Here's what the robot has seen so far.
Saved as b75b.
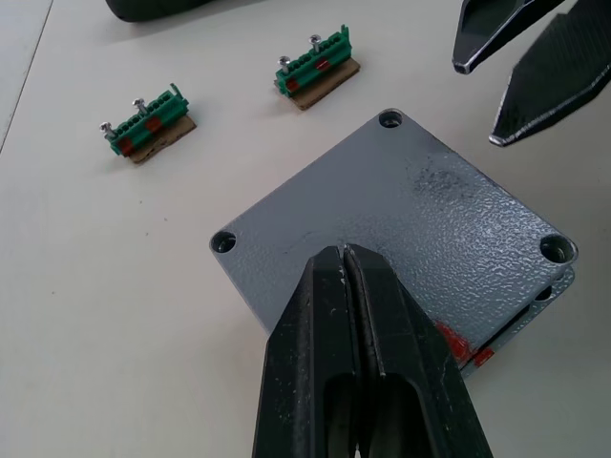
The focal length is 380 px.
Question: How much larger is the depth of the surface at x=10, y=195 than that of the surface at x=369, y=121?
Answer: That's about 3.5 in.

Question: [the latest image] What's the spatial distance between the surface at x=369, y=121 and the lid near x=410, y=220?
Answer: 1.6 in or so.

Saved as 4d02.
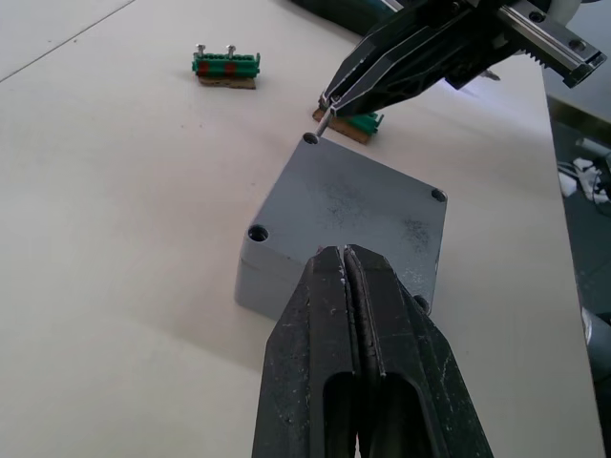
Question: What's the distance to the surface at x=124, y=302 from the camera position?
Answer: Its depth is about 6.7 in.

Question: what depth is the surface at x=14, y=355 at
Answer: That's 5.9 in.

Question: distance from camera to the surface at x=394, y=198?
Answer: 6.9 in, roughly.

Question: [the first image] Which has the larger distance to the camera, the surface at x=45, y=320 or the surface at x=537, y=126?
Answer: The surface at x=45, y=320 is farther.

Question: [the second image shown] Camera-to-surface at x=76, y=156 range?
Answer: Close to 8.3 in.

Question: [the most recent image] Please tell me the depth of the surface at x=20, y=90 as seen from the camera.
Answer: About 9.0 in.

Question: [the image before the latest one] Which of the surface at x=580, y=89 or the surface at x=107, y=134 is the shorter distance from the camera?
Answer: It looks like the surface at x=580, y=89 is nearer.

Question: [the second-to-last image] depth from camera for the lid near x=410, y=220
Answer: Depth: 4.3 in.

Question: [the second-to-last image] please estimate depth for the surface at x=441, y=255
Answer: The camera is 4.1 in from the surface at x=441, y=255.

